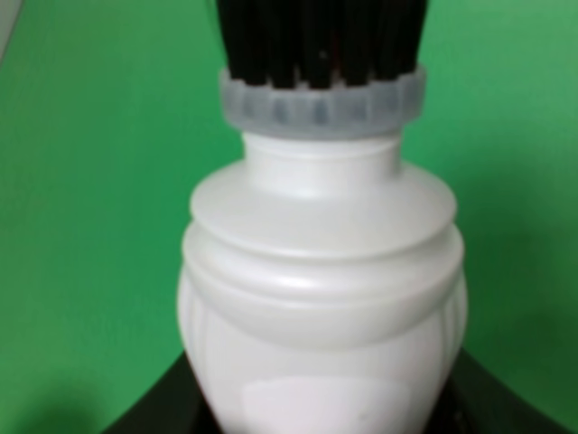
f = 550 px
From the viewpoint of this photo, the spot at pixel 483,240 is 18 cm away.
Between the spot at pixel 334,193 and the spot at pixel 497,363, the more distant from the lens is the spot at pixel 497,363.
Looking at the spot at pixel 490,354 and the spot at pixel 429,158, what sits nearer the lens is the spot at pixel 490,354.
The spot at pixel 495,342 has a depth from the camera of 17 cm.
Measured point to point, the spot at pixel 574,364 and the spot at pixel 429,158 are 8 cm apart.
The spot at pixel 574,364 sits 16 cm from the camera.
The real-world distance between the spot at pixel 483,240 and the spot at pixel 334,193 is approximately 13 cm.
